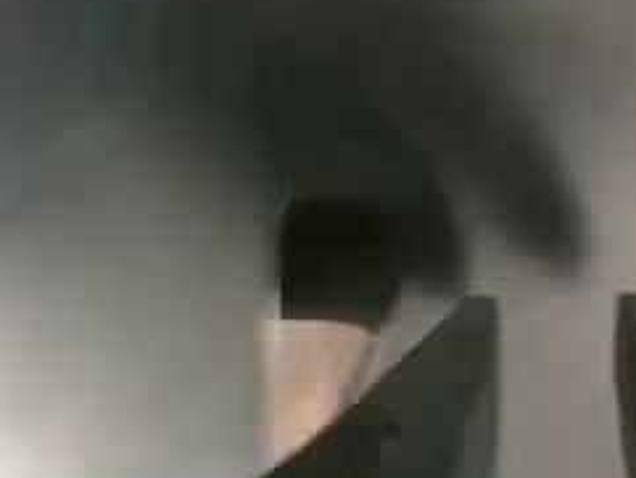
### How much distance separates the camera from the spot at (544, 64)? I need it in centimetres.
9.7

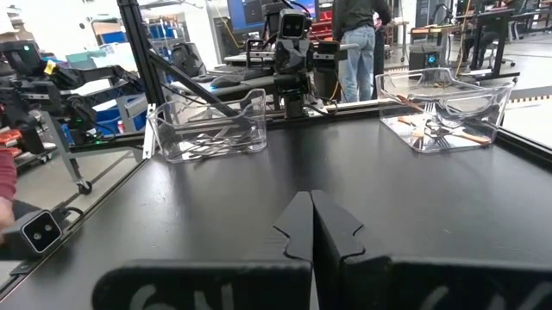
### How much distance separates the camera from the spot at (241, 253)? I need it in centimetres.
32.3

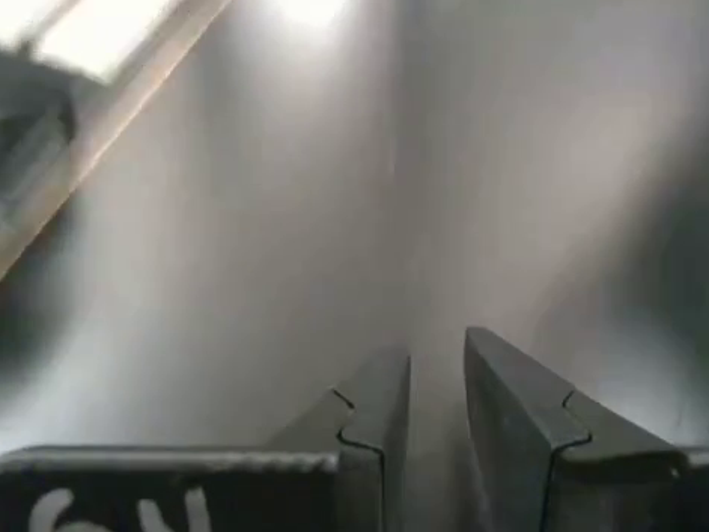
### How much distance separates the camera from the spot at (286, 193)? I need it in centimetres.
18.3

